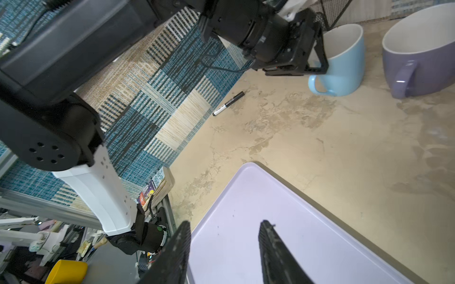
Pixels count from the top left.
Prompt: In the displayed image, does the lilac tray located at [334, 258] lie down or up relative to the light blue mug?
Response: down

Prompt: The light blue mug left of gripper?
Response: no

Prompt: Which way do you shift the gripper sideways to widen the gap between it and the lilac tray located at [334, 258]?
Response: left

